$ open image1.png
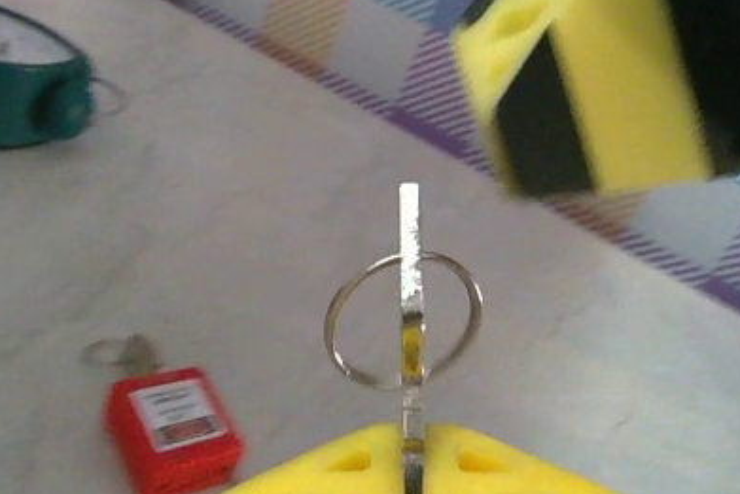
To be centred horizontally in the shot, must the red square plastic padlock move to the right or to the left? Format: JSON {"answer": "right"}
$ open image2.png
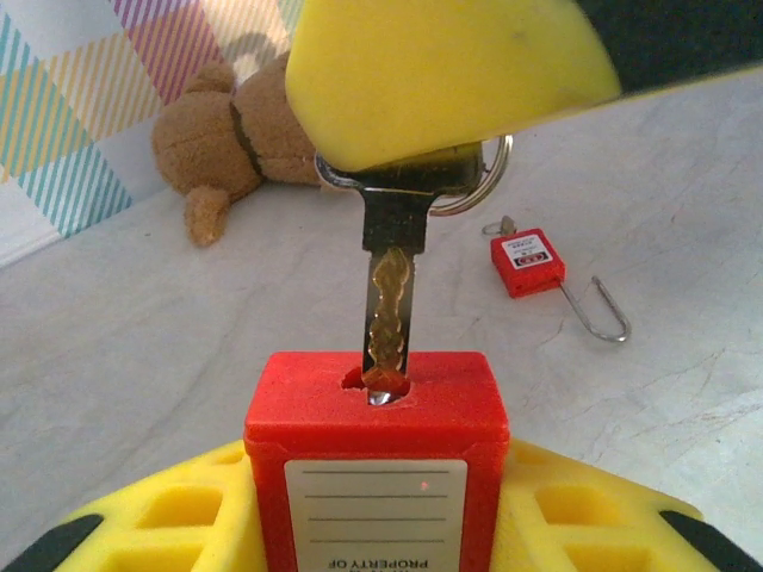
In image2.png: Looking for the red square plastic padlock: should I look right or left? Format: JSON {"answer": "right"}
